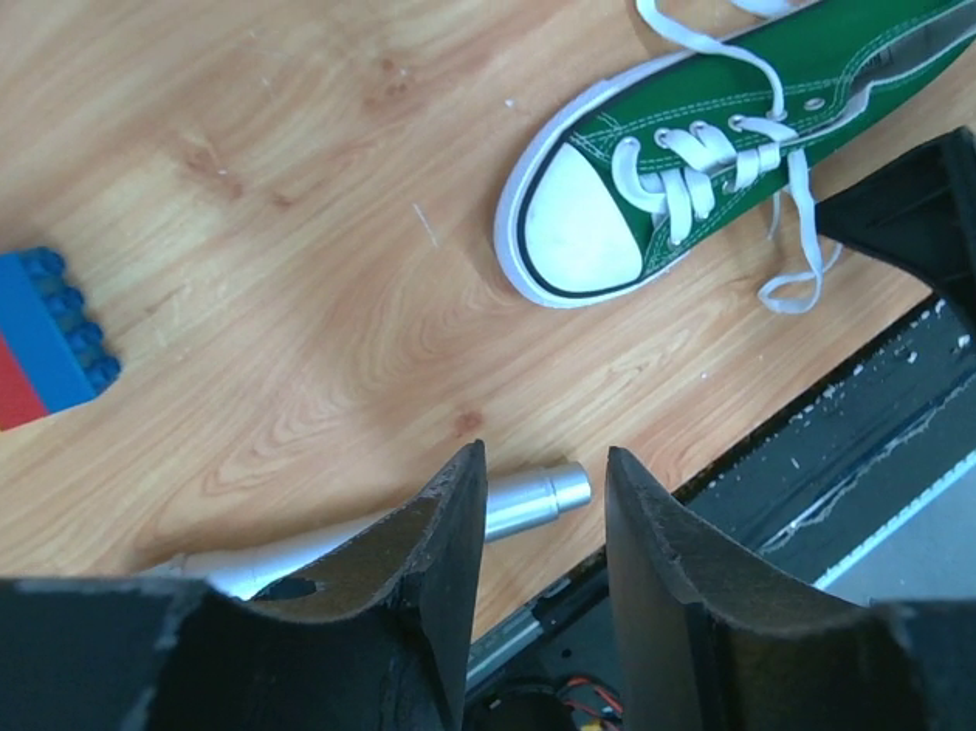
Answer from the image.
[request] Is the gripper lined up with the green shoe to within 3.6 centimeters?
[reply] no
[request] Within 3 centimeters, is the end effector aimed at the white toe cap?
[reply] no
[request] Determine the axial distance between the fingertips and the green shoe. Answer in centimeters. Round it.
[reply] 20 centimeters
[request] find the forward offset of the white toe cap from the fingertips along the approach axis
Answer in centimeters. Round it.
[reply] 16 centimeters
